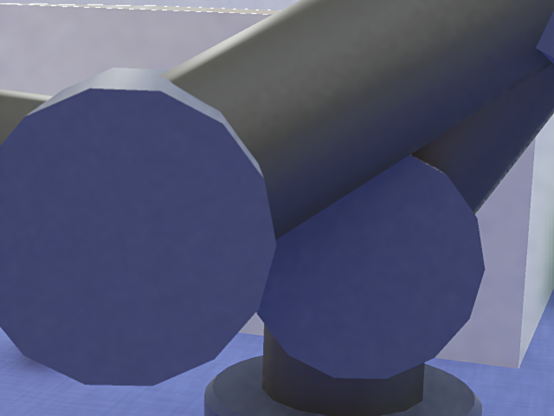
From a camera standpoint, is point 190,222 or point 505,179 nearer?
point 190,222

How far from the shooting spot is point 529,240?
2.442 feet

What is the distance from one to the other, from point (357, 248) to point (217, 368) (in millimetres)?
237

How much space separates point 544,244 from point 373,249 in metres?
0.368

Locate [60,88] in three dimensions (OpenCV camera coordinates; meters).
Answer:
(-0.155, -0.085, 0.826)

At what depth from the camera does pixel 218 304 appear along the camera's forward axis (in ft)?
1.353

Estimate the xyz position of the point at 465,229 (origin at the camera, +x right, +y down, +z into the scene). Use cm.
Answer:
(8.5, 1.0, 52.3)

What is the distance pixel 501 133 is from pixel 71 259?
0.227 meters

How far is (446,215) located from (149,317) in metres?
0.168

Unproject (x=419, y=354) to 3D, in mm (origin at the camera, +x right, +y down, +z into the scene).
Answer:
(65, 67, 532)

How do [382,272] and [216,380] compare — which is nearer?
[382,272]

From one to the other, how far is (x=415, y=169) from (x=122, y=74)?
13.8 centimetres

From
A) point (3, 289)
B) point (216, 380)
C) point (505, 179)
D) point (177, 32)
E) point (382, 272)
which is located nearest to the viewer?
point (3, 289)

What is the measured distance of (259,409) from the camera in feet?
1.836

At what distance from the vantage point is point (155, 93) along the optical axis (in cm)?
39.7

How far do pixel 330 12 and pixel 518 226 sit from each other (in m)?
0.306

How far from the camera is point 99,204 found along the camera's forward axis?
403 mm

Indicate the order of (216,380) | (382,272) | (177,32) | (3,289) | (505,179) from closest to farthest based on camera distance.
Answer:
1. (3,289)
2. (382,272)
3. (216,380)
4. (505,179)
5. (177,32)

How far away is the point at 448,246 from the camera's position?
1.719ft

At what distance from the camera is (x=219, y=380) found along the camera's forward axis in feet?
1.966

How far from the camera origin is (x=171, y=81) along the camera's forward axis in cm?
45.5

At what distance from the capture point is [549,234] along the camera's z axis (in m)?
0.883
